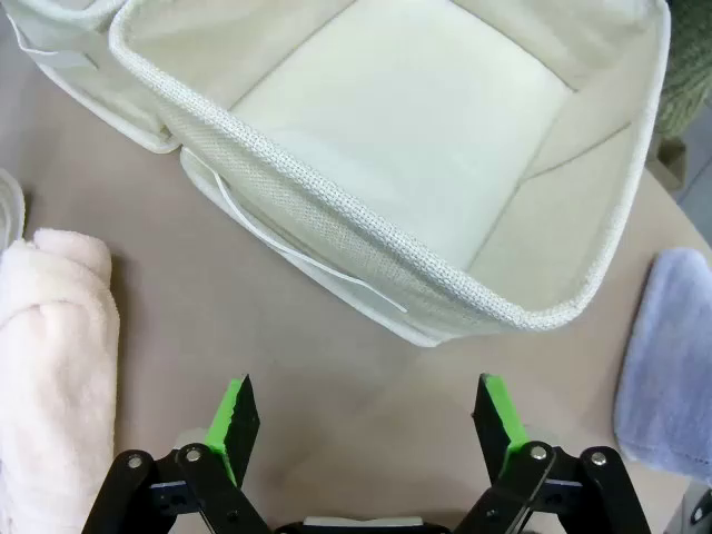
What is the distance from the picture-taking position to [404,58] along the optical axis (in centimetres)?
28.8

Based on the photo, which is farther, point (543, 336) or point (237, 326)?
point (543, 336)

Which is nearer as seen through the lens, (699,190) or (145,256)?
(145,256)

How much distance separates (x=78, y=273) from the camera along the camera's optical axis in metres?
0.176

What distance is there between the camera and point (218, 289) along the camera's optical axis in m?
0.246

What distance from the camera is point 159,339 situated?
0.774 ft

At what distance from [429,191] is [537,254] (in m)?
0.110

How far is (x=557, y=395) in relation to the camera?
0.263 meters

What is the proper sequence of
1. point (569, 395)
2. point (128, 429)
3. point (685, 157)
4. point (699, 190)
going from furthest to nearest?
1. point (699, 190)
2. point (685, 157)
3. point (569, 395)
4. point (128, 429)

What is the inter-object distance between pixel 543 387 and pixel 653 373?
91 mm

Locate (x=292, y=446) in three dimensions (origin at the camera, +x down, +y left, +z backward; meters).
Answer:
(0.106, 0.041, -0.236)

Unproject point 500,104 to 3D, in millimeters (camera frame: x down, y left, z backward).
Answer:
(-139, -115, -291)

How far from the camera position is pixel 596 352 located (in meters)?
0.273

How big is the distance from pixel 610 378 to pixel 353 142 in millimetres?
268

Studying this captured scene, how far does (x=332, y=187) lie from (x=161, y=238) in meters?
0.178

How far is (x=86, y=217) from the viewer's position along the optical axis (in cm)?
24.1

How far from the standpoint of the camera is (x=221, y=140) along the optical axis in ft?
0.423

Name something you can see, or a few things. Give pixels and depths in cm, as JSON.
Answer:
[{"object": "pink roll", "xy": [50, 367], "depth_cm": 15.5}, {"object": "lavender-blue towel", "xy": [668, 344], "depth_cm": 23.6}]
